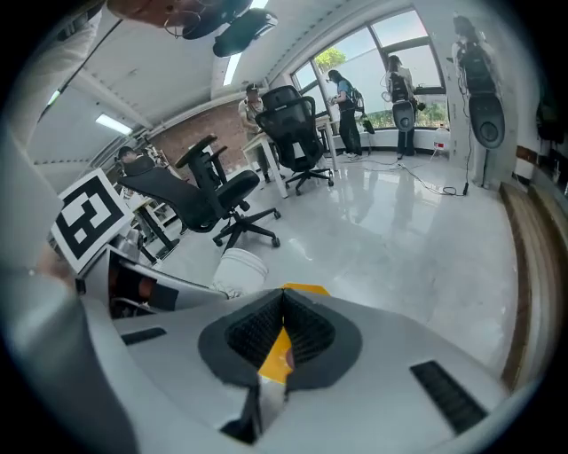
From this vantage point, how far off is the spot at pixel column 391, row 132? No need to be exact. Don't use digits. One hundred sixty-nine centimetres
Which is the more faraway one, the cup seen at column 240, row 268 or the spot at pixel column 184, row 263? The spot at pixel column 184, row 263
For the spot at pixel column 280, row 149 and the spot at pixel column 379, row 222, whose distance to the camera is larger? The spot at pixel column 280, row 149
